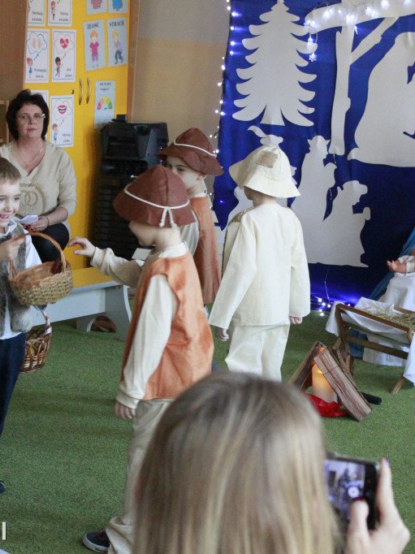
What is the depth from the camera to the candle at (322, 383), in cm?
418.8
